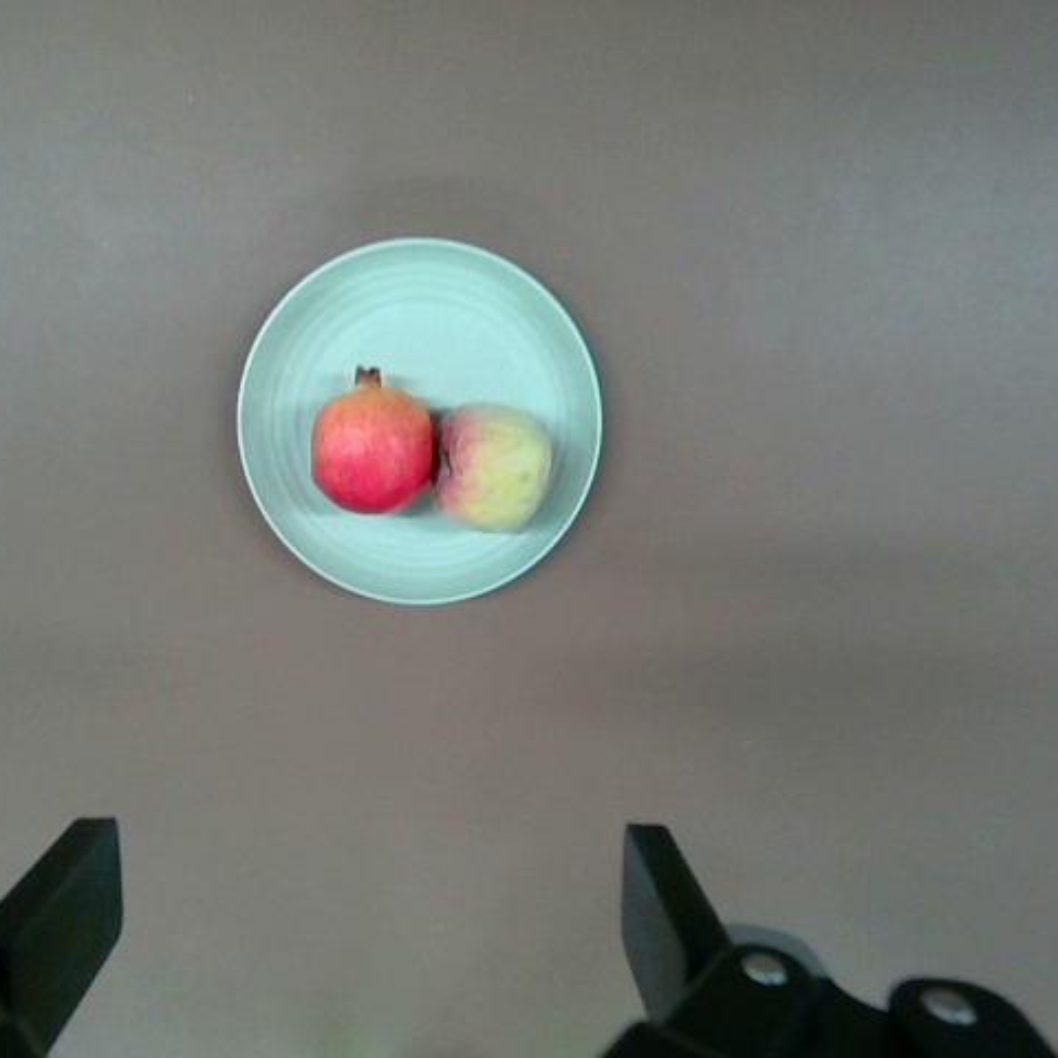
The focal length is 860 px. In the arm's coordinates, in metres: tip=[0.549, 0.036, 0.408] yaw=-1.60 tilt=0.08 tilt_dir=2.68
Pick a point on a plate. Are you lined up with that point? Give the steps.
Plate: pixel (457, 325)
Going straight down, the gripper lands at: (432, 510)
Gap right in the image: about 0.017 m
Gap up in the image: about 0.118 m
Image right, in the arm's axes = (cos(yaw), sin(yaw)) = (cos(-1.60), sin(-1.60)) = (-0.029, -1.000)
Image up, in the arm's axes = (-sin(yaw), cos(yaw)) = (1.000, -0.029)
Move = gap right * image right + gap up * image up = 0.017 * (-0.029, -1.000) + 0.118 * (1.000, -0.029) = (0.118, -0.020) m
Goal = tip + move = (0.549, 0.036) + (0.118, -0.020) = (0.667, 0.016) m
Length of the move = sqrt(0.118^2 + (-0.020)^2) = 0.120 m
Lined up (within 0.02 m)? 0.120 >= 0.02, so no
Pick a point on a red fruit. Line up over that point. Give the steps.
Red fruit: pixel (373, 435)
Going straight down, the gripper lands at: (432, 510)
Gap right in the image: about -0.032 m
Gap up in the image: about 0.053 m
Image right, in the arm's axes = (cos(yaw), sin(yaw)) = (cos(-1.60), sin(-1.60)) = (-0.029, -1.000)
Image up, in the arm's axes = (-sin(yaw), cos(yaw)) = (1.000, -0.029)
Move = gap right * image right + gap up * image up = -0.032 * (-0.029, -1.000) + 0.053 * (1.000, -0.029) = (0.054, 0.030) m
Goal = tip + move = (0.549, 0.036) + (0.054, 0.030) = (0.603, 0.066) m
Length of the move = sqrt(0.054^2 + 0.030^2) = 0.062 m
Already lined up (within 0.02 m)? 0.062 >= 0.02, so no
